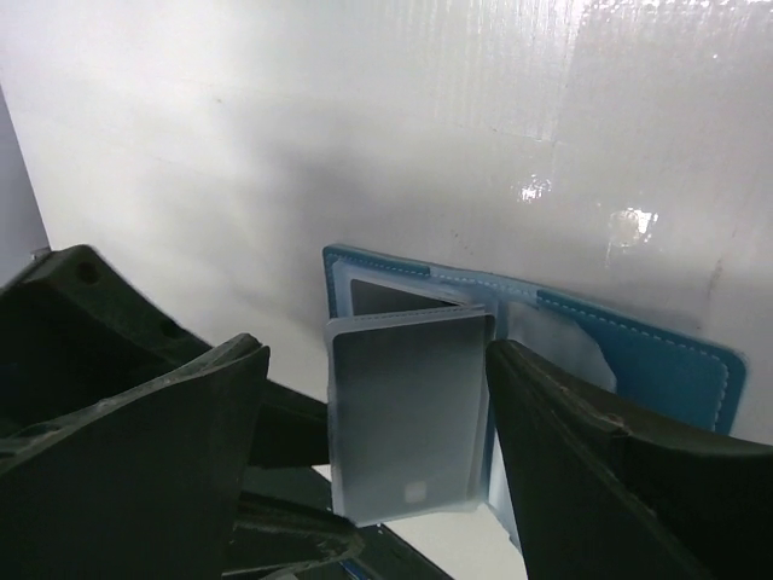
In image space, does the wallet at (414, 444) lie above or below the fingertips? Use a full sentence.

In the photo, the wallet at (414, 444) is below the fingertips.

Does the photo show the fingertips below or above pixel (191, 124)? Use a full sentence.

The fingertips appear below pixel (191, 124) in the photo.

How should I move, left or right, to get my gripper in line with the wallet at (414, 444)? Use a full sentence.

Aligning the TCP with the wallet at (414, 444) requires a shift to the right.

